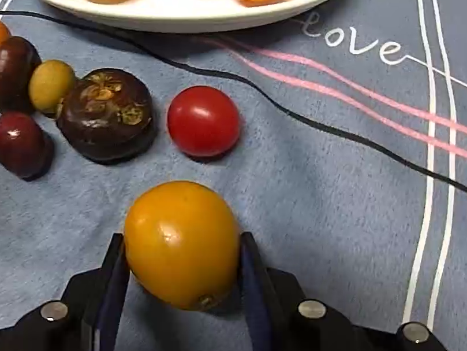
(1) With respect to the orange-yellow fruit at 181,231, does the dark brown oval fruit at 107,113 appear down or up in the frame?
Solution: up
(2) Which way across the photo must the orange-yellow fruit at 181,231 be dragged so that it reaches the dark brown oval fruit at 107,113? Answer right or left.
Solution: left
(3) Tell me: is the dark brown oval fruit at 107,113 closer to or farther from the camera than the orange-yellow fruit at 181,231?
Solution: farther
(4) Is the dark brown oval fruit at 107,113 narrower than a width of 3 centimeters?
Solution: no
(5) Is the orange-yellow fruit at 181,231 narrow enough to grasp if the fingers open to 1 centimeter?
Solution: no
